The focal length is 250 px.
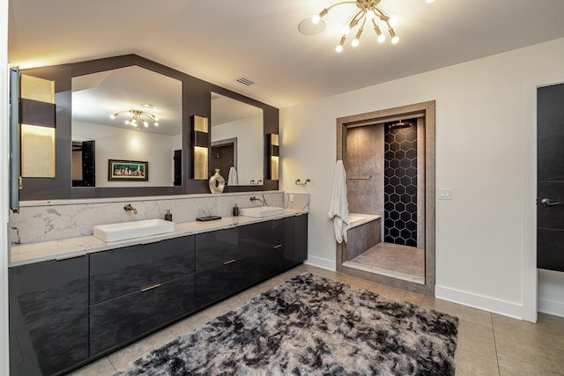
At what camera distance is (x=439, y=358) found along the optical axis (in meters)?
1.77

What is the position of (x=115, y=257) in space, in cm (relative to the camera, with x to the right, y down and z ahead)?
(-118, 49, 180)

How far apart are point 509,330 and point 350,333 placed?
1357 millimetres

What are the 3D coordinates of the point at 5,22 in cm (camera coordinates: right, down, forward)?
(-86, -51, 78)

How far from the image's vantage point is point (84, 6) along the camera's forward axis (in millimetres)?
1440

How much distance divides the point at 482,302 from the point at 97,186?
3.75 metres

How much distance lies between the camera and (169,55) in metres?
2.39

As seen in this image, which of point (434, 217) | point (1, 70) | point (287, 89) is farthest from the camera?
point (287, 89)

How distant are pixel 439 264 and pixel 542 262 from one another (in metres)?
0.79

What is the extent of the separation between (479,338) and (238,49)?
125 inches

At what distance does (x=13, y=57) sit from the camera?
64.6 inches

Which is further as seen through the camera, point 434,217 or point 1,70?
point 434,217

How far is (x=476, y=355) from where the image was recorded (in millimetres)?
1827

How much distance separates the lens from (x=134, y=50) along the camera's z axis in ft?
7.50

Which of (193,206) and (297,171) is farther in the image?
(297,171)

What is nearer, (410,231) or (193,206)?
(193,206)

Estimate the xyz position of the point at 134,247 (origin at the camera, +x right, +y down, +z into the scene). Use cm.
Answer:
(-110, 45, 189)

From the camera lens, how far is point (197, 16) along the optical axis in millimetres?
1833

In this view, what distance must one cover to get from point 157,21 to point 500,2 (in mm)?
2370

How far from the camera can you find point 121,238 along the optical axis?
1859mm

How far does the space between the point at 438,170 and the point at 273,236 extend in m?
2.01

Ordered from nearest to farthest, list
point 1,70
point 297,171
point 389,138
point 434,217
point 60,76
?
point 1,70 < point 60,76 < point 434,217 < point 297,171 < point 389,138

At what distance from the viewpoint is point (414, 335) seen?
2.01 m
